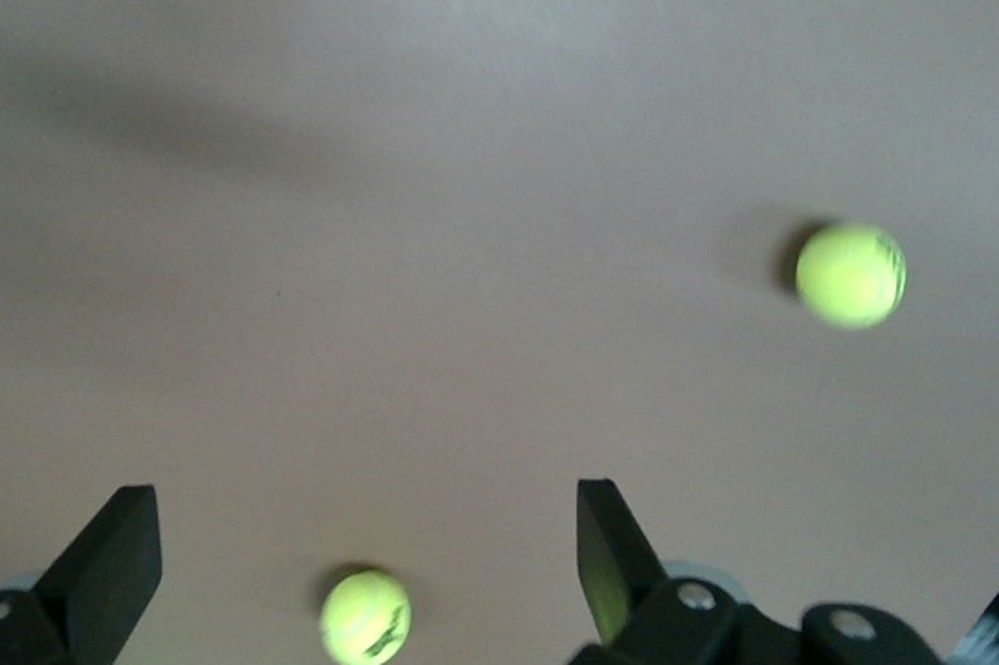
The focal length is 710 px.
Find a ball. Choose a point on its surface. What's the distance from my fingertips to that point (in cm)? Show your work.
Where the fingertips would meet: at (368, 491), depth ~ 16.4 cm
Ball: at (849, 270), depth ~ 47.9 cm
Forward = object depth - fingertip depth = 47.9 - 16.4 = 31.5 cm
Right of the fingertips ~ 30.6 cm
Down from the fingertips ~ -3.4 cm
Total distance = sqrt(forward**2 + right**2 + down**2) = sqrt(31.5**2 + 30.6**2 + (-3.4)**2) = 44.0 cm
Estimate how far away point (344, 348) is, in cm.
52.1
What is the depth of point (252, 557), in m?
0.580
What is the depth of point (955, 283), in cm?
54.8
